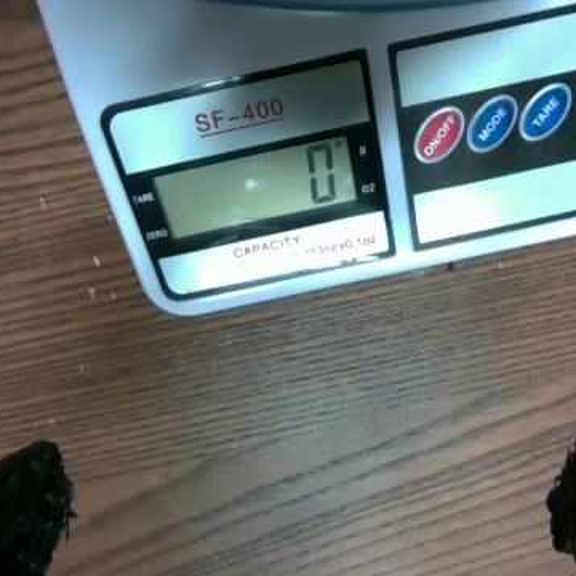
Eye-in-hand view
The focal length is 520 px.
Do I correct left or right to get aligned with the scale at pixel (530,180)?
right
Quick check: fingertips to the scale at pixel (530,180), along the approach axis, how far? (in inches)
2.9
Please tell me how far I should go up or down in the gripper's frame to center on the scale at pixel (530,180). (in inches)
1.4 up
